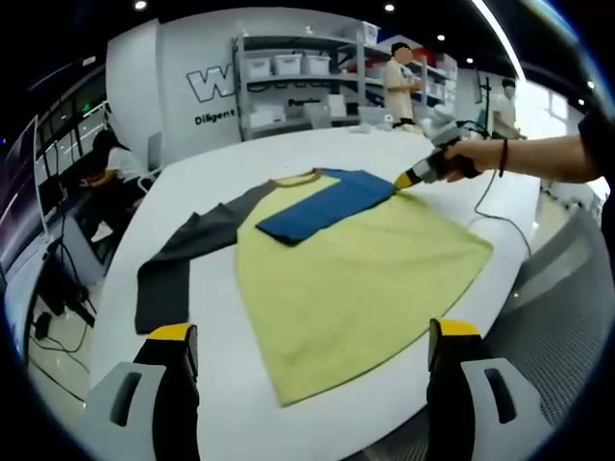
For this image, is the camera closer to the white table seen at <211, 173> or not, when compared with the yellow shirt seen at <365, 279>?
nope
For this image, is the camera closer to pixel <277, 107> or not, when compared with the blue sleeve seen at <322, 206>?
nope
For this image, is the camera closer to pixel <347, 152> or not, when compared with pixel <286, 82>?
yep
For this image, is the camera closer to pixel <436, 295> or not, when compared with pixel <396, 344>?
nope
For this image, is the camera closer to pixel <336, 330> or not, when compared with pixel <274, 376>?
nope
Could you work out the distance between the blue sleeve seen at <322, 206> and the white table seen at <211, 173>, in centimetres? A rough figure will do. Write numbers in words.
forty-five centimetres
